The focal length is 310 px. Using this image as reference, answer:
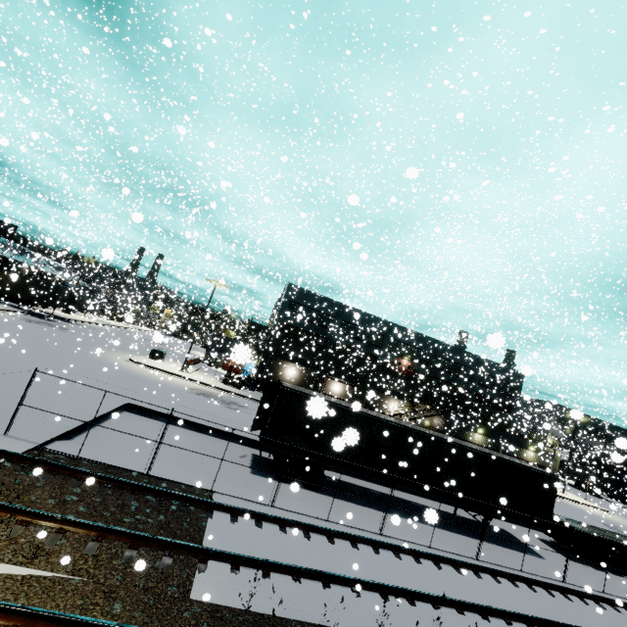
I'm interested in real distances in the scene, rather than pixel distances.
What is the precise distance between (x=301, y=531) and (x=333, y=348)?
118ft

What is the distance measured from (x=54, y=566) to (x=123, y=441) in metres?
7.58

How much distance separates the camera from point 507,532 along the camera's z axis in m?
17.9

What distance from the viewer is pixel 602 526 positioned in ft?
92.8

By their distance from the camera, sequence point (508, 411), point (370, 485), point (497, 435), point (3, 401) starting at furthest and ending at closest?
1. point (508, 411)
2. point (497, 435)
3. point (370, 485)
4. point (3, 401)

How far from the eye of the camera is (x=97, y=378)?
19.8 m

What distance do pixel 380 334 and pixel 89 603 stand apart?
144 feet

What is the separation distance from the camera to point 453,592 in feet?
29.6

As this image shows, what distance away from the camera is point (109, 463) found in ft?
32.4

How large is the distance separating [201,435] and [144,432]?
9.92 ft

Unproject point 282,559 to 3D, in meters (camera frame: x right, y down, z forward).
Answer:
(-0.77, 6.13, 7.80)

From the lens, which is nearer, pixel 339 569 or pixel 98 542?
pixel 98 542

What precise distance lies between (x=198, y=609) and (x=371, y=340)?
42194mm

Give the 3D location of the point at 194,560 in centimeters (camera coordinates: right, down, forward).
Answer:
(-257, 534, 676)

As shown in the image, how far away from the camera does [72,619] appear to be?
4555 mm

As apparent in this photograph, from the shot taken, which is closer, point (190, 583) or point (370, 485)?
point (190, 583)

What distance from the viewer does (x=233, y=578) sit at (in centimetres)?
667

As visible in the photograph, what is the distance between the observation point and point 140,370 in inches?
1061

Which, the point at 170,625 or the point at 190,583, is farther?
the point at 190,583

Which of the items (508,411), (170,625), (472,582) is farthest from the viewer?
(508,411)

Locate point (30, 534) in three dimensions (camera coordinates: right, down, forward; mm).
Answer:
(-5473, 4278, 6070)

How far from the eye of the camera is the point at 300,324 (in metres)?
44.4

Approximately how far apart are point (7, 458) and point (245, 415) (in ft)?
53.1
